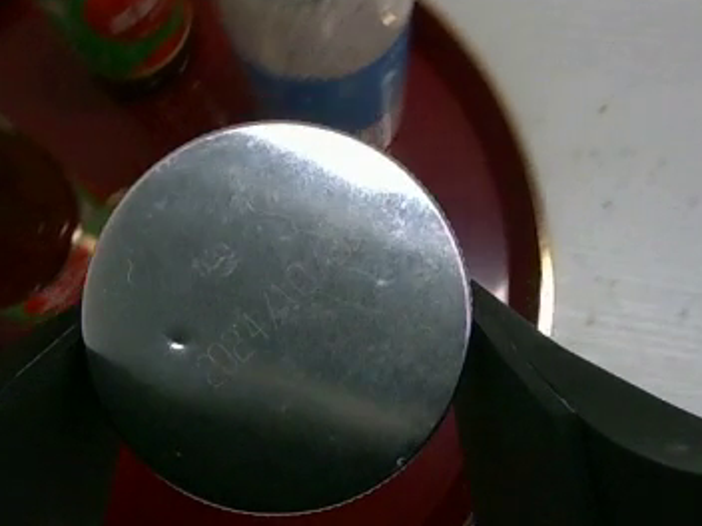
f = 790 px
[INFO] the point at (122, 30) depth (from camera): 27.2 cm
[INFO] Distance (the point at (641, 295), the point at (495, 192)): 6.8 cm
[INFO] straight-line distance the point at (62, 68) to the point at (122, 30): 7.1 cm
